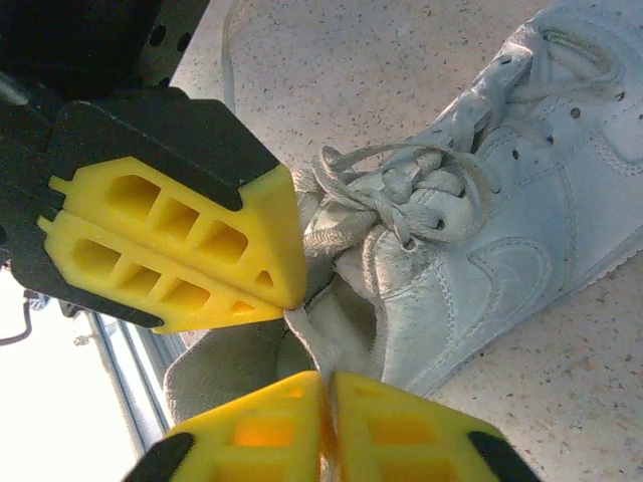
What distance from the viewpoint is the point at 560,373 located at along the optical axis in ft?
0.593

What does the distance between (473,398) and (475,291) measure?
0.293 ft

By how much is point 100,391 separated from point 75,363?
56mm

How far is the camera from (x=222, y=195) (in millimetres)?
89

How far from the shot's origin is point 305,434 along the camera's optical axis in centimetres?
6.4

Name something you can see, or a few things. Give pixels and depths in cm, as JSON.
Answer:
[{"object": "loose knot", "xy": [398, 196], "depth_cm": 12.4}]

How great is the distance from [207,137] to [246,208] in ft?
0.075

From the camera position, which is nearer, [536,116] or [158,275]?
[158,275]

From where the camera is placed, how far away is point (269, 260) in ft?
0.327

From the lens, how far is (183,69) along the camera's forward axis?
1.275ft

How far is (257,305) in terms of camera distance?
108 millimetres

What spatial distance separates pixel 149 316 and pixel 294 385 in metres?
0.049

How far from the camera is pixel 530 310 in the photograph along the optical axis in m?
0.155

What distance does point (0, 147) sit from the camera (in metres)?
0.082

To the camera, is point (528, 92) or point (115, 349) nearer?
point (528, 92)

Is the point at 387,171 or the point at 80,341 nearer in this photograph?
the point at 387,171

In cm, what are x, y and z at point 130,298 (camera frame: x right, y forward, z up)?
(-5.1, 10.3, -1.4)

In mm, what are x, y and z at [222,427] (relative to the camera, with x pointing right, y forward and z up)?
(-17, 66, -31)
